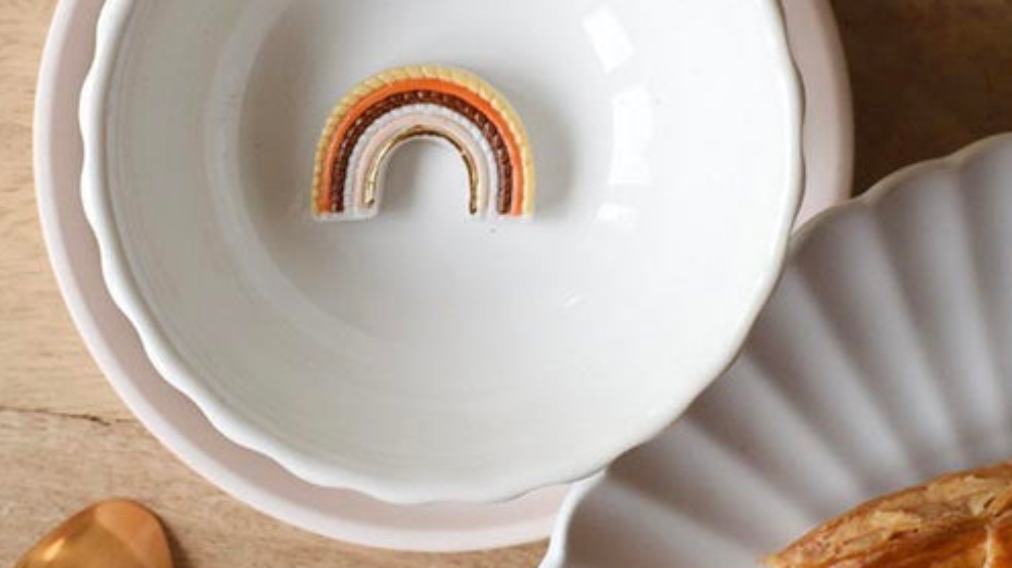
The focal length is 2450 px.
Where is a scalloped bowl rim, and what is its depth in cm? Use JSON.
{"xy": [135, 299], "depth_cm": 39.3}
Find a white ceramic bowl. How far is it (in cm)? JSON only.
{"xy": [430, 278], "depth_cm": 42.3}
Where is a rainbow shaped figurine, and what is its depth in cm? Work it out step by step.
Location: (422, 117)
Opposite edges: (319, 144), (526, 139)
Size in pixels = √((526 − 319)² + (144 − 139)²) = 207 px
Actual size ≈ 3.5 cm
Distance from the camera = focal length × actual size / size in pixels = 2450 × 3.5 / 207 = 41.4 cm
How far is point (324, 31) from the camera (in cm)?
42.2
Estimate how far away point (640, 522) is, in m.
0.40
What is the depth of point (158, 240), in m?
0.41
